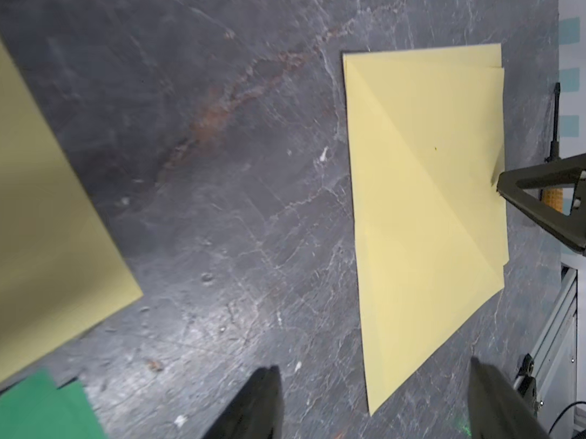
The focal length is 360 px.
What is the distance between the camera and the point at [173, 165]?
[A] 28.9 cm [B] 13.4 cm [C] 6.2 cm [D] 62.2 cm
[B]

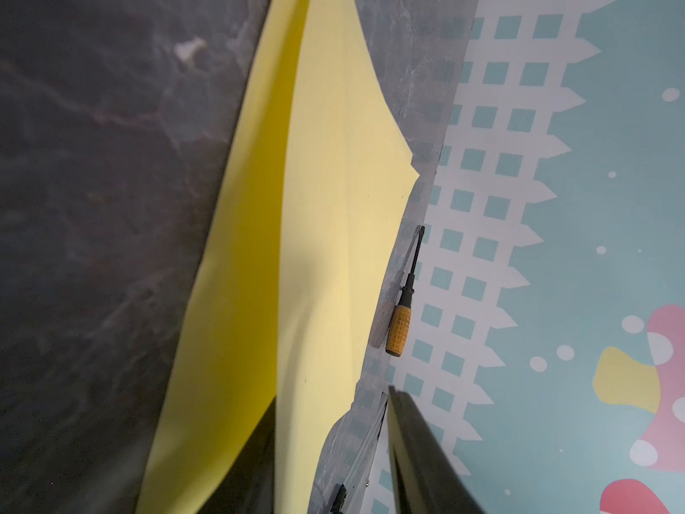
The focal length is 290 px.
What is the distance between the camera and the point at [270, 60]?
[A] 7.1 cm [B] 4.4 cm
[A]

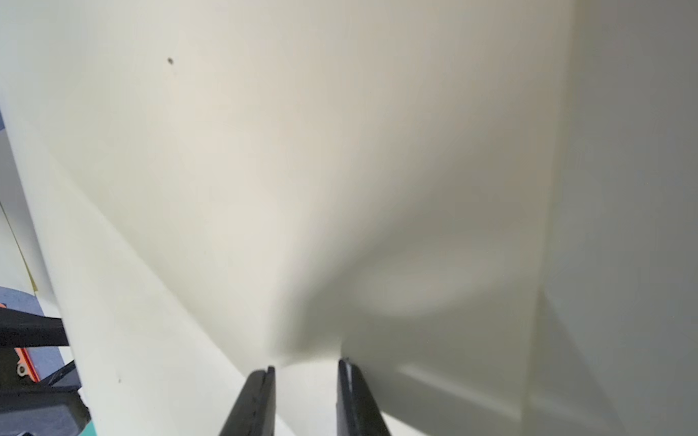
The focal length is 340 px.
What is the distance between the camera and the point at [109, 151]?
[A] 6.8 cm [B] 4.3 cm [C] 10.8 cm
[C]

